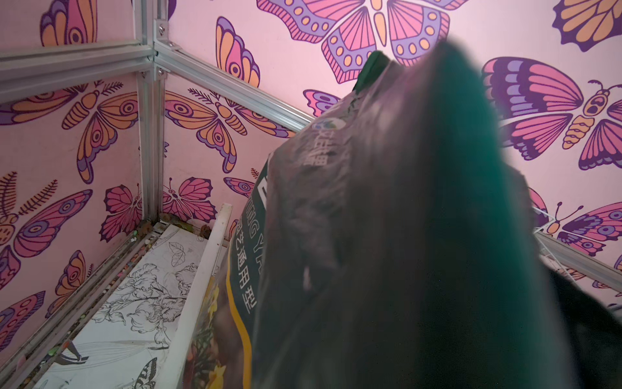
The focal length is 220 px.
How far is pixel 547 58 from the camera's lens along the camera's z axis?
317 millimetres

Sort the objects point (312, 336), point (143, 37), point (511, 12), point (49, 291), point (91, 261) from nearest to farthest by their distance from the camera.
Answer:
point (312, 336) < point (511, 12) < point (143, 37) < point (49, 291) < point (91, 261)

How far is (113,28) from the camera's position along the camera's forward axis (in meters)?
0.31

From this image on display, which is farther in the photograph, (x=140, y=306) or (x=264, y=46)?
(x=140, y=306)

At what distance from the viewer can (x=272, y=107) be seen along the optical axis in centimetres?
37.8

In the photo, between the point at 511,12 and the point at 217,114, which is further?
the point at 217,114

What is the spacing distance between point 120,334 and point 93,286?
139 millimetres

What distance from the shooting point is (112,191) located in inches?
17.43

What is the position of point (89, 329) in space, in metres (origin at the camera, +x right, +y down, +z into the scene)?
(-0.378, 0.233, 0.388)

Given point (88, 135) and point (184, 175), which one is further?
point (184, 175)

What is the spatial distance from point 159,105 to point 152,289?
35.9 centimetres

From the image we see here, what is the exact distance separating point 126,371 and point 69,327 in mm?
134

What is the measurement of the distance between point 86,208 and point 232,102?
1.053 ft

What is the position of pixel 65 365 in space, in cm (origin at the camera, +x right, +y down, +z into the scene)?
(-37.7, 26.4, 34.9)

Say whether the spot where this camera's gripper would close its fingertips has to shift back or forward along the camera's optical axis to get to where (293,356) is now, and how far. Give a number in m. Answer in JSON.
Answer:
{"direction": "back", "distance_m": 0.030}

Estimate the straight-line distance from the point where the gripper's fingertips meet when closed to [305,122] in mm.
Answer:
330

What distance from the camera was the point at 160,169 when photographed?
0.51 metres

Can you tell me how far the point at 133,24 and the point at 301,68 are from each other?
0.853 feet

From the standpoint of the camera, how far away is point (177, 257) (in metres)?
0.53

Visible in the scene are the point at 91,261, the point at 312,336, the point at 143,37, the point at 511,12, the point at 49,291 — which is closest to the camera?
the point at 312,336

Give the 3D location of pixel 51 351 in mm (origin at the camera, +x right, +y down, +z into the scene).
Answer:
(-413, 250, 359)

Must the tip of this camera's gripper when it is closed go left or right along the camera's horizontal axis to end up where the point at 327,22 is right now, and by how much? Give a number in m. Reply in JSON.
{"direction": "right", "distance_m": 0.040}

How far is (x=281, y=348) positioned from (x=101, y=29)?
1.421ft

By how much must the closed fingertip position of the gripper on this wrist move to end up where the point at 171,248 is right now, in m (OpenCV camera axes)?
(-0.321, 0.083, 0.447)

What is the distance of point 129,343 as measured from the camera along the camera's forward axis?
39.6 cm

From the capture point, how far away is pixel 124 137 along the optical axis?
0.41m

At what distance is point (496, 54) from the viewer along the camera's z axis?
322 millimetres
